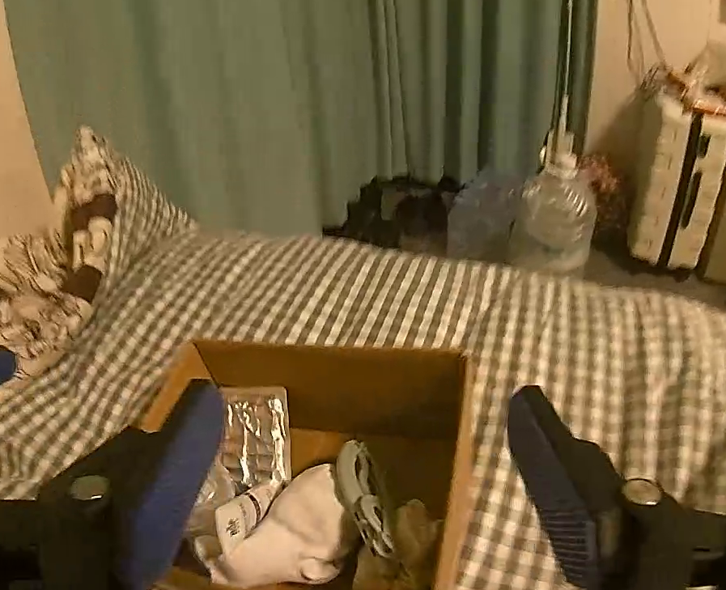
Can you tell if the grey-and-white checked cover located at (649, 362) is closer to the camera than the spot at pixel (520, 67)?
yes
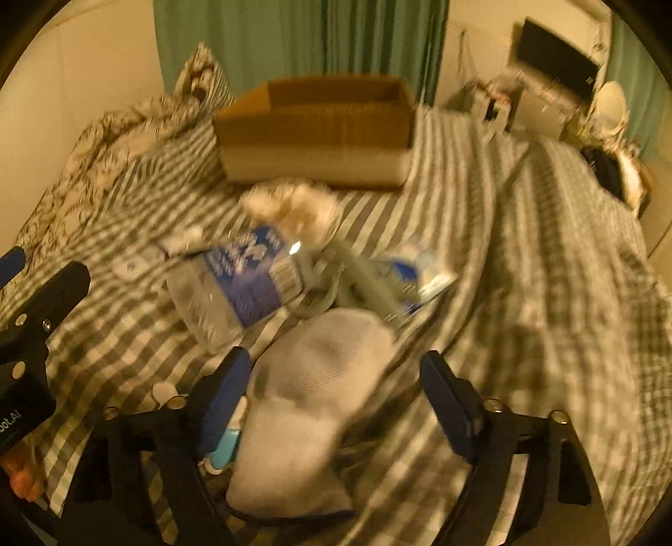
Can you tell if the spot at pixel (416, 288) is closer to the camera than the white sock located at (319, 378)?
no
